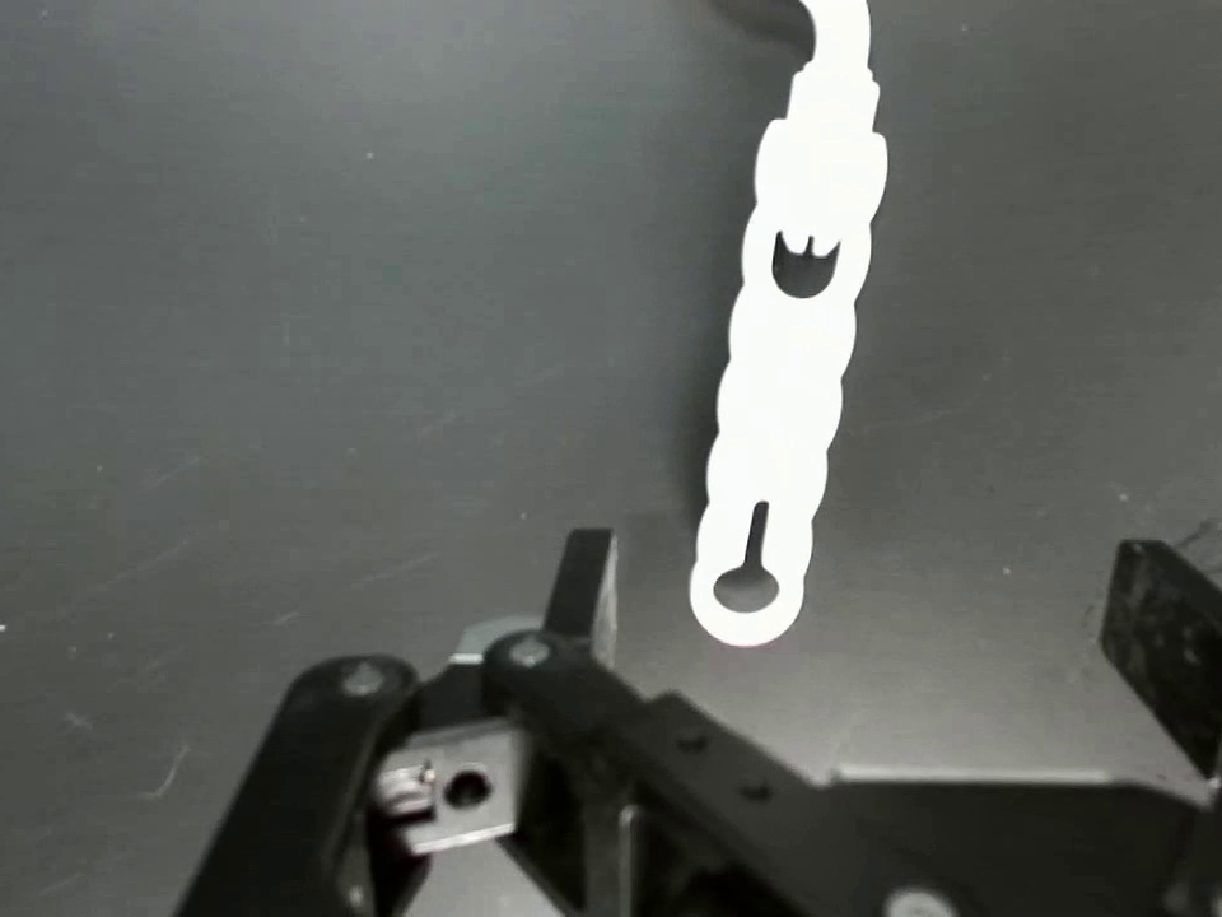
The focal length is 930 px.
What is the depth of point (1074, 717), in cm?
19.5
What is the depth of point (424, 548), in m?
0.189
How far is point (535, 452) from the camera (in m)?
0.184
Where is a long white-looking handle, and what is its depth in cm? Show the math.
Position in the image: (820, 161)
Opposite edges: (732, 312), (855, 332)
Span in pixels = √((855 - 732)² + (332 - 312)²) = 125 px
Physical span ≈ 2.3 cm
Depth = focal length × physical span / span in pixels = 930 × 2.3 / 125 = 17.1 cm
